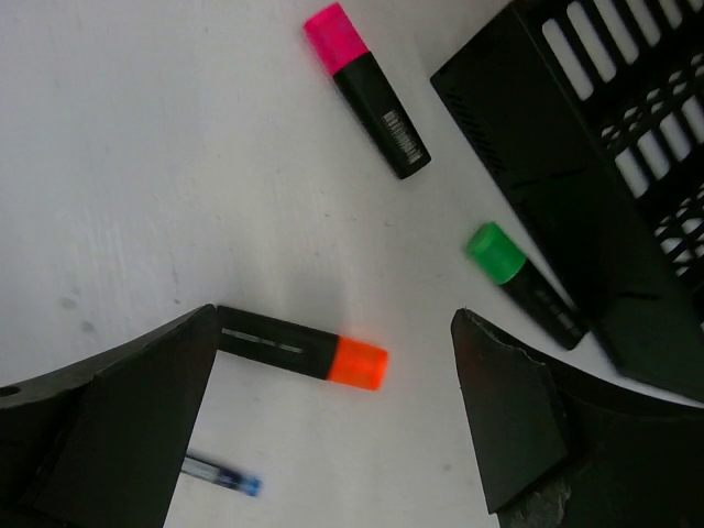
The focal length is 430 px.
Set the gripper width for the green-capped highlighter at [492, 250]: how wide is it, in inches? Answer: Maybe 1.0 in.
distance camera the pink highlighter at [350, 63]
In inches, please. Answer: 9.5 in from the camera.
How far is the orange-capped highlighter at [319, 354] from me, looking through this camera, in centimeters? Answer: 24.4 cm or so.
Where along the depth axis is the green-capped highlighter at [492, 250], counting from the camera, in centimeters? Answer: Roughly 26.8 cm.
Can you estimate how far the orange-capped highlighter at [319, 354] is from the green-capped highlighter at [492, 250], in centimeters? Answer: That's roughly 12.4 cm.
